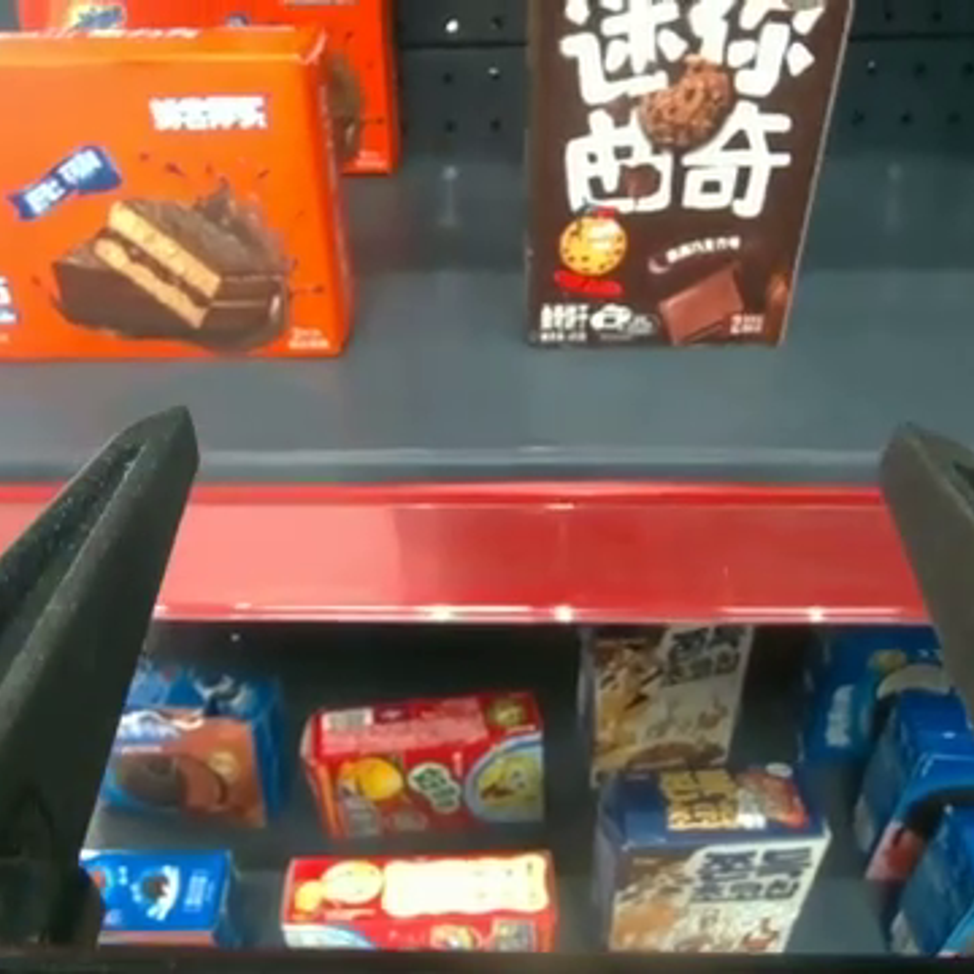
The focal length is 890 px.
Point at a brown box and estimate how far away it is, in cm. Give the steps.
Position in the image: (680, 85)
Opposite edges: (531, 173), (815, 173)
Size in the image = 815 - 531 = 284 px
Actual size ≈ 8.9 cm
Distance from the camera = focal length · actual size / size in the image = 890 · 8.9 / 284 = 27.9 cm
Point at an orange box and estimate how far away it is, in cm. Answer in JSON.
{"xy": [63, 190], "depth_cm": 27.3}
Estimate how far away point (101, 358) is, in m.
0.311
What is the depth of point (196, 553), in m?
0.264
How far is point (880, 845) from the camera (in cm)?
54.8
